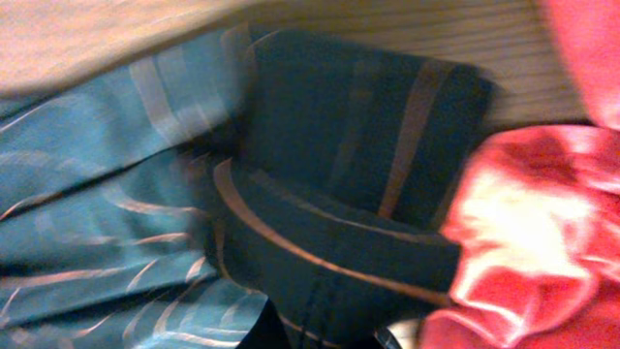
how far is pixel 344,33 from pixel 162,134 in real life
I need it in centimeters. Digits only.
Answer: 8.0
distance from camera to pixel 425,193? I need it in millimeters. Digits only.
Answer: 129
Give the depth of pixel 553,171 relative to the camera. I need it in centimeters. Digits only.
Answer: 12.3
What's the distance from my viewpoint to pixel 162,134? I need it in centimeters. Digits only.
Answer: 12.5
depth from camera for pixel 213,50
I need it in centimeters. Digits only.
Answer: 11.5
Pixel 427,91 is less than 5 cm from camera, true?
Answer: Nope
